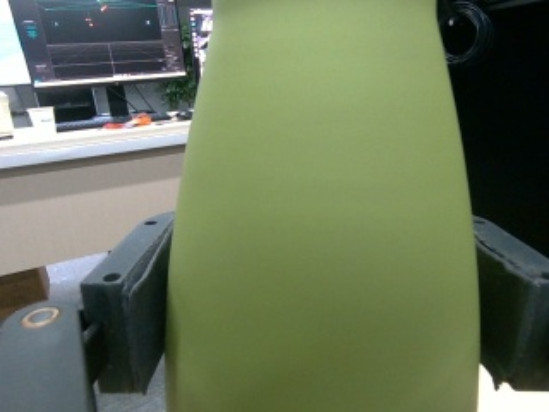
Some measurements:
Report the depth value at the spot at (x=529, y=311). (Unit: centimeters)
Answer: About 6.8 cm from the camera.
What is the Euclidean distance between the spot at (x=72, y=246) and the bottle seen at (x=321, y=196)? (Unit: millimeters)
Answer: My estimate is 1436 mm.
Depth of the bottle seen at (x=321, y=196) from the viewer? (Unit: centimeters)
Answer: Approximately 6.0 cm.
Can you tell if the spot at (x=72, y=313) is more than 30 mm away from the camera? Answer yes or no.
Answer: yes
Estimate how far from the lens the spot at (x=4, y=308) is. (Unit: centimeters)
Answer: Looks like 154.7 cm.
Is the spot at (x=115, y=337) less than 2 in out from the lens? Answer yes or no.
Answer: no
